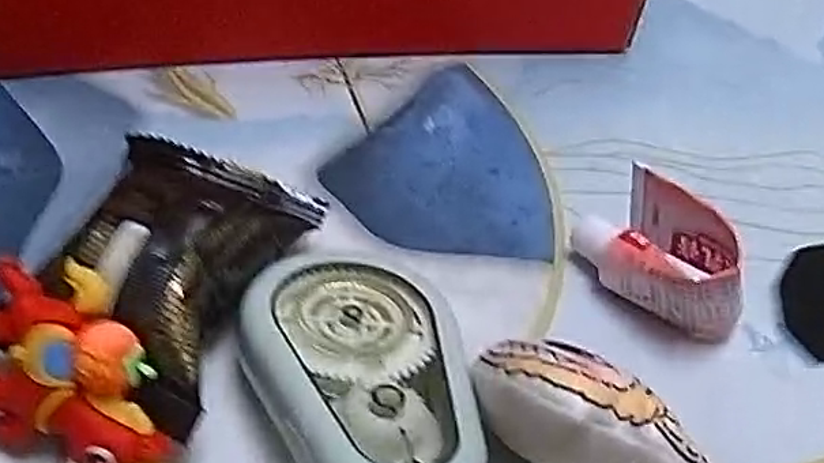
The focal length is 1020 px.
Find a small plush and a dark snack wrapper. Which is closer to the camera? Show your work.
Small plush: at (586, 417), depth ≈ 20.0 cm
Dark snack wrapper: at (177, 253), depth ≈ 22.4 cm
Depths: 20.0 < 22.4
Closer: small plush
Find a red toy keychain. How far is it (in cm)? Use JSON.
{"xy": [75, 390], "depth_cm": 20.9}
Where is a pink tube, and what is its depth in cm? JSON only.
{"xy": [648, 258], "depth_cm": 26.0}
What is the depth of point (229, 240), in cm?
23.6
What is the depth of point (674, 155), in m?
0.33
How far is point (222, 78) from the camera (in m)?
0.32
